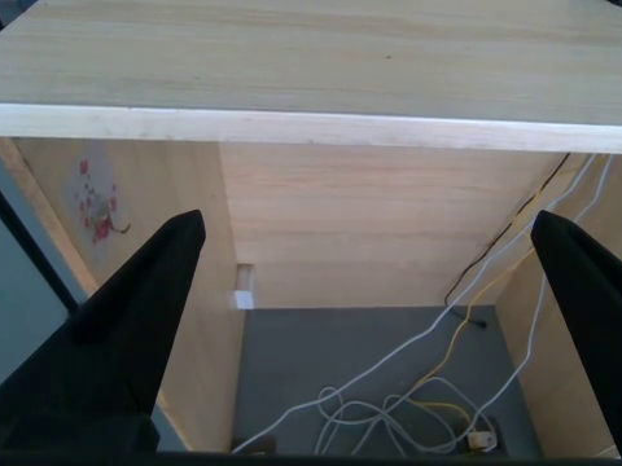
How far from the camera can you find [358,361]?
3.639 ft

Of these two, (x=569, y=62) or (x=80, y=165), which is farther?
(x=80, y=165)

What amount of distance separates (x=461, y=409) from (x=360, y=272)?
43.2cm

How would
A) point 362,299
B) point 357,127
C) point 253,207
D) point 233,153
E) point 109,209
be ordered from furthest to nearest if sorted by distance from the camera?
1. point 362,299
2. point 253,207
3. point 233,153
4. point 109,209
5. point 357,127

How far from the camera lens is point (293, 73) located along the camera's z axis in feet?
0.844

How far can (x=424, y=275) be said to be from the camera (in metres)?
1.126

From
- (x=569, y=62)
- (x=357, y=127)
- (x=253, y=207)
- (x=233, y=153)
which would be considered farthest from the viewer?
(x=253, y=207)

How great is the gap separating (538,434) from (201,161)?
1012 mm

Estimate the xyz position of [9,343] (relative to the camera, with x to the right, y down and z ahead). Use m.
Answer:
(-0.816, 0.301, 1.192)

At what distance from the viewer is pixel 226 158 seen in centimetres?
83.1

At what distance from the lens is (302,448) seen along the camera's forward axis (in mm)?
997

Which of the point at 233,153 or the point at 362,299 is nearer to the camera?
the point at 233,153

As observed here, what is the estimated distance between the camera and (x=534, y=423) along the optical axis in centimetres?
102.8

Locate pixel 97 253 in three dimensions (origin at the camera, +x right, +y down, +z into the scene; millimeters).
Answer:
(-173, 17, 353)

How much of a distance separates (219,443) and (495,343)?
30.09 inches

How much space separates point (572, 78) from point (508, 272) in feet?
3.079

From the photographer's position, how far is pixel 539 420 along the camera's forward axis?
1004mm

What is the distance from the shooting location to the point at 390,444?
0.998m

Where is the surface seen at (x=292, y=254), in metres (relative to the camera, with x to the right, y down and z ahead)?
(-0.049, 0.055, 1.048)

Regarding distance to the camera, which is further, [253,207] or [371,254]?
[371,254]

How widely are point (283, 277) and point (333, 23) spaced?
866mm

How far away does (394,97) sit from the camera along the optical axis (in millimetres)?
243

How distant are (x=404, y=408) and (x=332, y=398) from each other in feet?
0.606
